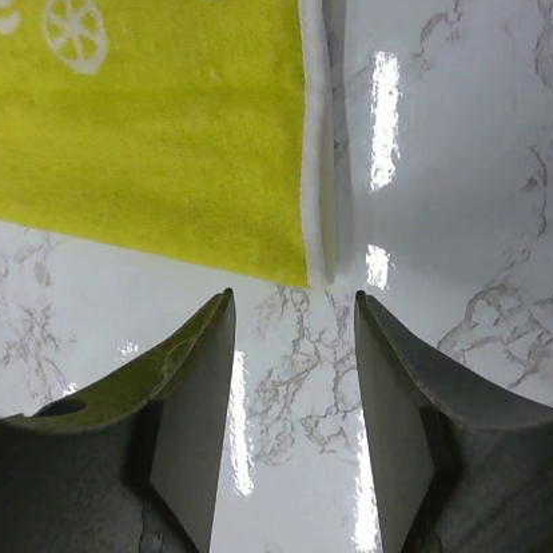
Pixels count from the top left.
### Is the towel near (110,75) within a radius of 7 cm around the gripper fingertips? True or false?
false

